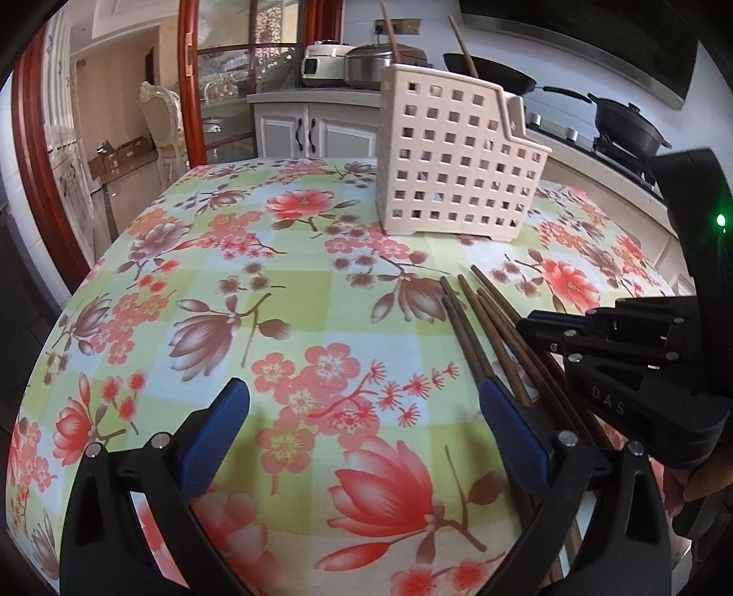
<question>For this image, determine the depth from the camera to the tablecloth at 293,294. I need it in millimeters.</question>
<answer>192 millimeters.</answer>
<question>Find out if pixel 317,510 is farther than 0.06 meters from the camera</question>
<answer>Yes.</answer>
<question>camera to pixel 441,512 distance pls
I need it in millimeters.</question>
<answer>100 millimeters.</answer>
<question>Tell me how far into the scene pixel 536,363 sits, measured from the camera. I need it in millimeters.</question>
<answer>156 millimeters.</answer>
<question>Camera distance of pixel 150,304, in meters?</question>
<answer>0.176 meters.</answer>
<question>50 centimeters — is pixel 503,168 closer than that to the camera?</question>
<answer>Yes.</answer>
